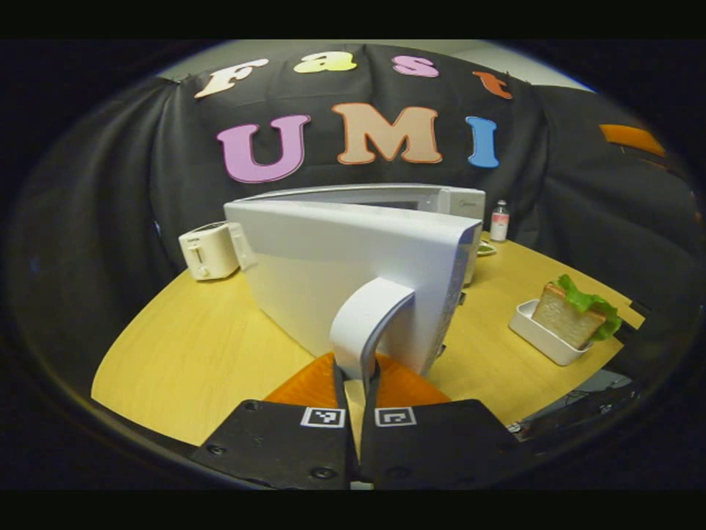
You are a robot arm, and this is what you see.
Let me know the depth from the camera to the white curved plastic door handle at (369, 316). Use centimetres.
about 10.3 cm
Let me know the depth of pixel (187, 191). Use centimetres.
about 62.4 cm
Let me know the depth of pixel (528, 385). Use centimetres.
about 18.4 cm
